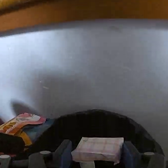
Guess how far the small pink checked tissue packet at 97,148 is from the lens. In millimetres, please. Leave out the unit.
130
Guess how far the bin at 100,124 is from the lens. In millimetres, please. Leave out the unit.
366
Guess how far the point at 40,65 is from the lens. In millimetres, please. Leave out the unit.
369
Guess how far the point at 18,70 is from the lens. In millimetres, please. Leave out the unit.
409
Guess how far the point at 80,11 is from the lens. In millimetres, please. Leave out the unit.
229
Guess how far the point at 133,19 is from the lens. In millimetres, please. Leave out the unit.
234
